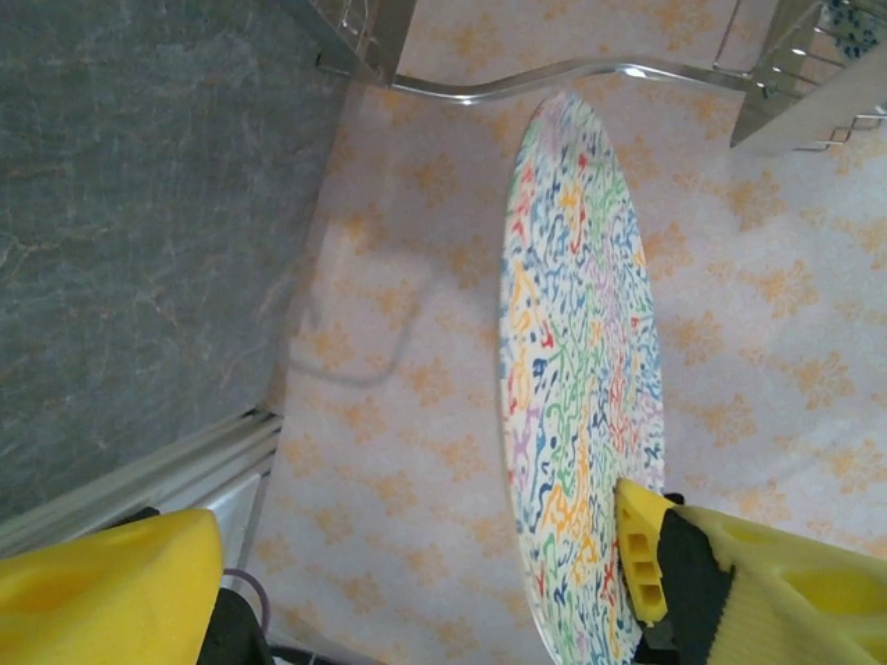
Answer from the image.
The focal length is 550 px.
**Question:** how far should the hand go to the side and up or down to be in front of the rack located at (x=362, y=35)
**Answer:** left: 6.5 cm / up: 9.8 cm

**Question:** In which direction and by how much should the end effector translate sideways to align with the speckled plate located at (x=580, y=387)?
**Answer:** right: 5.8 cm

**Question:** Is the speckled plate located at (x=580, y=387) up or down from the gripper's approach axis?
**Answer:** down

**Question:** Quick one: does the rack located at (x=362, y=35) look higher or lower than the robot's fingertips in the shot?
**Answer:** higher

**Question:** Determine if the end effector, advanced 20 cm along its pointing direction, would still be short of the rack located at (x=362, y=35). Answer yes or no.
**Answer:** yes

